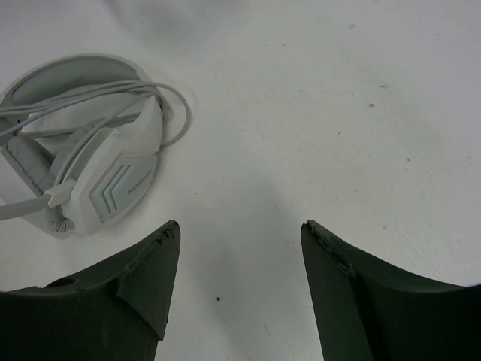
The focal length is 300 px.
Question: Is the headphones at pixel x=80, y=188 beyond where the jaws end up after a 5 centimetres advance along their pointing direction?
A: No B: Yes
Answer: B: Yes

Question: How far left/right must the TCP travel to sit in line with the headphones at pixel x=80, y=188?
A: right: 12.8 centimetres B: left: 12.8 centimetres
Answer: B: left: 12.8 centimetres

